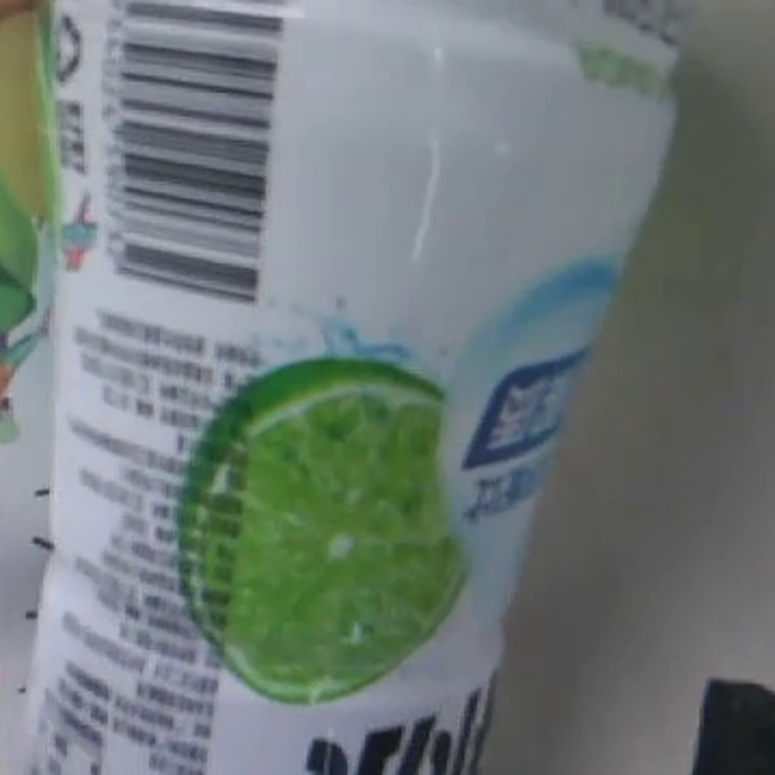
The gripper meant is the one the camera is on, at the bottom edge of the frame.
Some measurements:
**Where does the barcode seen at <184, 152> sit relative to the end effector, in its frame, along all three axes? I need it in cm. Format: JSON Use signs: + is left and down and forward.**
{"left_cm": 1.5, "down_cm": -6.5, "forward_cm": -0.2}

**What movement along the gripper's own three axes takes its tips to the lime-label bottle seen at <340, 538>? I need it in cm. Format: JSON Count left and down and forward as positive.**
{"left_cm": 0.1, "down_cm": -2.9, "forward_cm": -0.5}

